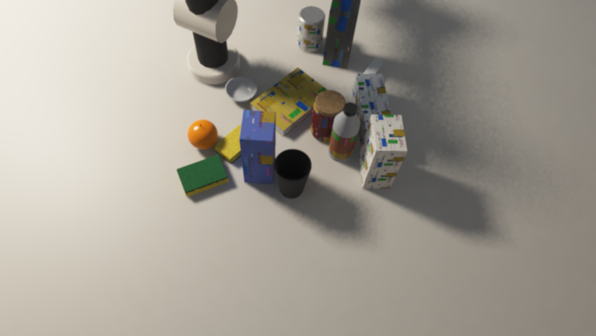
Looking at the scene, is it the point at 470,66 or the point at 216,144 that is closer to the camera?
the point at 216,144

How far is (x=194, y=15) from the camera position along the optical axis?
1082mm

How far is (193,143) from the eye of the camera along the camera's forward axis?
1.108 meters

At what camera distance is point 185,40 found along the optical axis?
1.333 metres

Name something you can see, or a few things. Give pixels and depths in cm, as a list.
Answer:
- sponge (202, 175): 108.3 cm
- box (258, 146): 96.3 cm
- book (289, 100): 120.5 cm

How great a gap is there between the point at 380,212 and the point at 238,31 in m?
0.690

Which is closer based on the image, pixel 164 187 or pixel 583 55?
pixel 164 187

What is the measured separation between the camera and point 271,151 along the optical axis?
38.55 inches

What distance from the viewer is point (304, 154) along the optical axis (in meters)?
1.026

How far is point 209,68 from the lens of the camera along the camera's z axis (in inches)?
48.72

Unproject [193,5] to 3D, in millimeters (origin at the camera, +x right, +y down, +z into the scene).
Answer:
(-241, -374, 1054)

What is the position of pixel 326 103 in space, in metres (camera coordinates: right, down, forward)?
(0.067, -0.152, 1.082)

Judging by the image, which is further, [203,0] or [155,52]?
[155,52]

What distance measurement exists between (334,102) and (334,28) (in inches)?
9.01

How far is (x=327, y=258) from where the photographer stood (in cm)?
102.1

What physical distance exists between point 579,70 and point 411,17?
517 mm

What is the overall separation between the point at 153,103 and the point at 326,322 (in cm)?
71.2

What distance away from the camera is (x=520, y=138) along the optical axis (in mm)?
1212
